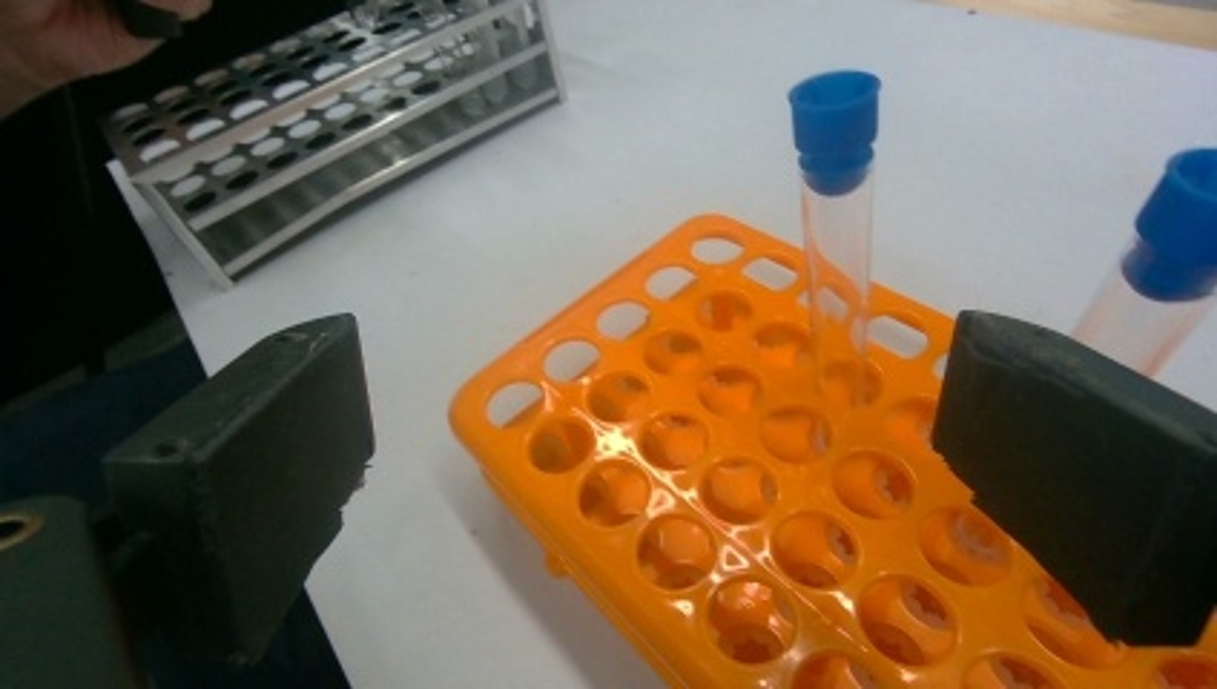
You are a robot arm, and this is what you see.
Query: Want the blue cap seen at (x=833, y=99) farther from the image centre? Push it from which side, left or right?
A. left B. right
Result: A. left
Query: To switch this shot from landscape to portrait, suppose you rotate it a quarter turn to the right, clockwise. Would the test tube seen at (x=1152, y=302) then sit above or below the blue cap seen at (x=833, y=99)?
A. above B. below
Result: B. below
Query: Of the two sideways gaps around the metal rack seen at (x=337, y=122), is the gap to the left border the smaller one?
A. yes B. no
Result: A. yes
